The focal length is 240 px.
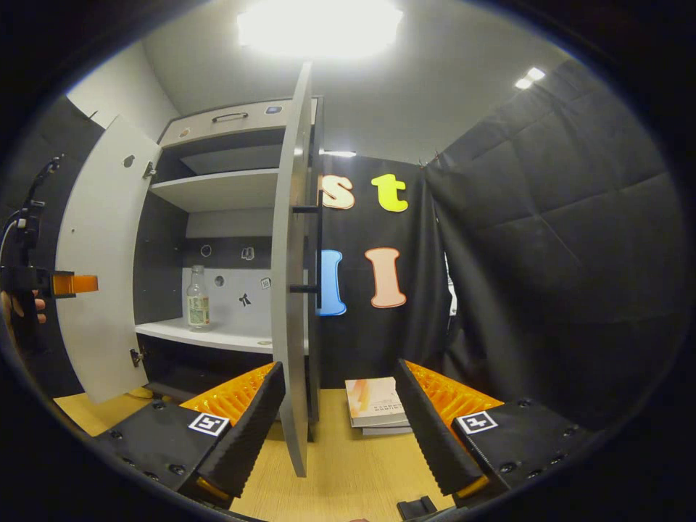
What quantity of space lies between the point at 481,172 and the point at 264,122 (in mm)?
863

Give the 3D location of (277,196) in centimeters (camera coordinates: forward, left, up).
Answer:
(22.7, 7.4, 7.7)

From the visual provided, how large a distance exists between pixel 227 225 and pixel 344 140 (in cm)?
95.9

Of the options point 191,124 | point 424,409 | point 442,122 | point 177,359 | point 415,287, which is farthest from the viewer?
point 442,122

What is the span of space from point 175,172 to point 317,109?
529 mm

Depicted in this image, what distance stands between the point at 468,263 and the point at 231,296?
3.115 ft

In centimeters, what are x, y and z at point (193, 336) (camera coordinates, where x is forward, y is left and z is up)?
(45.2, 38.4, -21.1)

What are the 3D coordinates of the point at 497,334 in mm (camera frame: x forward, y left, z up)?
(684, -559, -303)

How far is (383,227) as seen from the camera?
1081 mm

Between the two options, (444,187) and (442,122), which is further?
(442,122)

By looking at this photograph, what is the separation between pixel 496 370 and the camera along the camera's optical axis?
633mm

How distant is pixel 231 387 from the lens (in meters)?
0.10

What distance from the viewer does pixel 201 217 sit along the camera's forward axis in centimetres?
73.8

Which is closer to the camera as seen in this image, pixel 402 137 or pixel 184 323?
pixel 184 323

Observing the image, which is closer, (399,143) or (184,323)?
(184,323)

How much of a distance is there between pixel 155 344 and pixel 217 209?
1.899 feet

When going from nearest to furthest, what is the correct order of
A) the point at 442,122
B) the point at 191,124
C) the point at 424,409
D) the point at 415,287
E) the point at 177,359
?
the point at 424,409 < the point at 191,124 < the point at 177,359 < the point at 415,287 < the point at 442,122

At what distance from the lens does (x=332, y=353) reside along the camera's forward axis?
2.950 feet

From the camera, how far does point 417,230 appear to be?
44.30 inches

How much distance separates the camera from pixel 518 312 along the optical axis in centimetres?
62.2

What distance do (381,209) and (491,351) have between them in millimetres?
876

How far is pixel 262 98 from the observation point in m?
0.52

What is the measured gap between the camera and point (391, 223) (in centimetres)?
109.7
